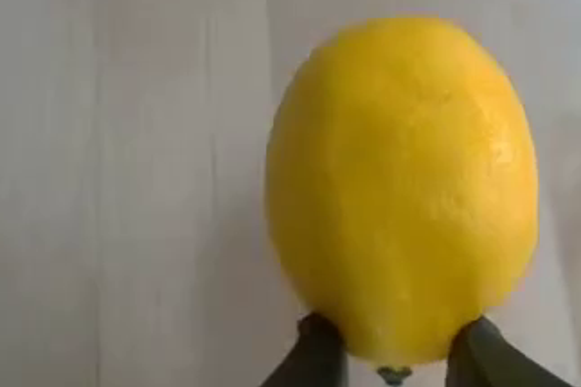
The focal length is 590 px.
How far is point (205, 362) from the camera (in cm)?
14.2
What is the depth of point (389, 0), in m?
0.192
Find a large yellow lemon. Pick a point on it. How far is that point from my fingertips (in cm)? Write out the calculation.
Where the fingertips would meet: pixel (394, 353), depth ~ 10.9 cm
Large yellow lemon: pixel (400, 150), depth ~ 9.6 cm
Forward = object depth - fingertip depth = 9.6 - 10.9 = -1.3 cm
Right of the fingertips ~ 0.0 cm
Down from the fingertips ~ -3.5 cm
Total distance = sqrt(forward**2 + right**2 + down**2) = sqrt((-1.3)**2 + 0.0**2 + (-3.5)**2) = 3.7 cm
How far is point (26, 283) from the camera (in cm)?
13.1
